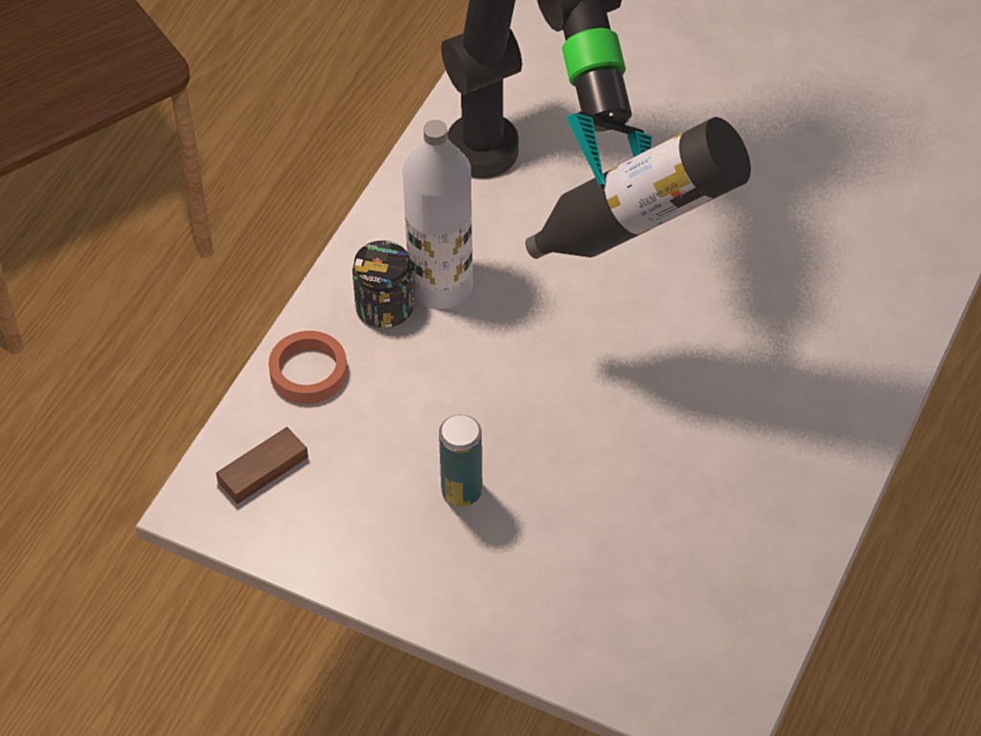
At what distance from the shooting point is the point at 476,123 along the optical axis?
3.16 m

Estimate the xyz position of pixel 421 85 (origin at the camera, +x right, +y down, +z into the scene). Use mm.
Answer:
(-132, -536, 4331)

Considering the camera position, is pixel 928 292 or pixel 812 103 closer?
pixel 928 292

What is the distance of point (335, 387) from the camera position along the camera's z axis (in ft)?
9.80

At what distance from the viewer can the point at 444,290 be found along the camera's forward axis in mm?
3051

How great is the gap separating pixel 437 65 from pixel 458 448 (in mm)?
1717

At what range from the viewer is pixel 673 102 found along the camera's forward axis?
3.31 m

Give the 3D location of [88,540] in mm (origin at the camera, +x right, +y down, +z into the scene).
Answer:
(-657, 281, 3729)

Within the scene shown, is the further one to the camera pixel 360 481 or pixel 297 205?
pixel 297 205

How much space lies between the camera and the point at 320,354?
303.7cm

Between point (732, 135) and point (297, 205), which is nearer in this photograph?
point (732, 135)

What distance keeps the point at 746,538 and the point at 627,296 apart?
0.41 metres

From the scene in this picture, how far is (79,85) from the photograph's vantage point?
3.71m

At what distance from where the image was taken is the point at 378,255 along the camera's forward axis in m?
3.01

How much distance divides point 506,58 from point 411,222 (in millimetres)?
278

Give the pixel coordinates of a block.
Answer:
(262, 465)

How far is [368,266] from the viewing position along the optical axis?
2999mm

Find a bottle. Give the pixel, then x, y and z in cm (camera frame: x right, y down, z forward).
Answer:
[439,219], at (-6.6, -19.0, 293.2)

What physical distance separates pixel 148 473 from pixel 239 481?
0.95m
